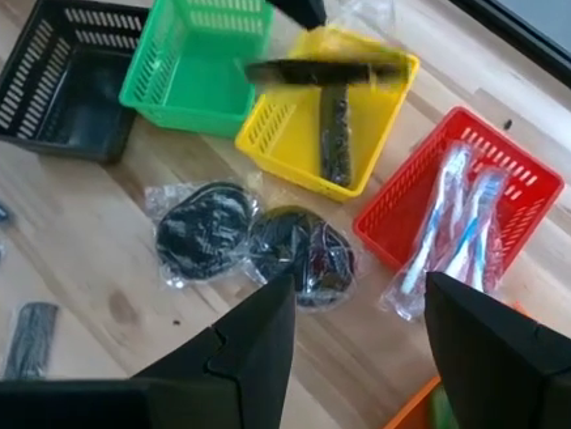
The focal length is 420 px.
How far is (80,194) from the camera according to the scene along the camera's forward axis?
40.9 cm

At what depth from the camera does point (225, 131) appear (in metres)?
0.40

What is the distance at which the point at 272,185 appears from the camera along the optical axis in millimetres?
400

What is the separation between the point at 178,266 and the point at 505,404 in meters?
0.33

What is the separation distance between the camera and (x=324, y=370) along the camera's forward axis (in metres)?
0.34

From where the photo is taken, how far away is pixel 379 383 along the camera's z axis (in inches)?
13.25

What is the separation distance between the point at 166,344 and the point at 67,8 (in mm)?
332

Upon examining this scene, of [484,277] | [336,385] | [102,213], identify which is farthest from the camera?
[102,213]

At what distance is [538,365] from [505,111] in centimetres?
42.6

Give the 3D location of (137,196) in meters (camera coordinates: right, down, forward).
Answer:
(-0.135, -0.016, 0.405)

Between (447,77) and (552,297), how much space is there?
242 mm

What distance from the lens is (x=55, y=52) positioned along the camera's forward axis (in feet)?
1.44

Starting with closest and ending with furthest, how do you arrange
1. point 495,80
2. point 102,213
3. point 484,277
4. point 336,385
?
point 484,277, point 336,385, point 102,213, point 495,80

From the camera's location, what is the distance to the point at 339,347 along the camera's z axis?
1.143ft

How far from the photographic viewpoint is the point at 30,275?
1.260ft

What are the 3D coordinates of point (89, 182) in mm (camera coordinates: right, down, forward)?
(-181, -30, 412)

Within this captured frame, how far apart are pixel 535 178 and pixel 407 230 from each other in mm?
118

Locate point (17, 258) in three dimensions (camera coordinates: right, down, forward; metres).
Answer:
(-0.232, 0.038, 0.390)

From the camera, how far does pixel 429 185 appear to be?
1.283ft

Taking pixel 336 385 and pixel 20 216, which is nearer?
pixel 336 385

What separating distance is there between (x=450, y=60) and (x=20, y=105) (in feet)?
1.39

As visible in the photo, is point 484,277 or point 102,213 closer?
point 484,277

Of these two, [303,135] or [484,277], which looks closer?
[484,277]
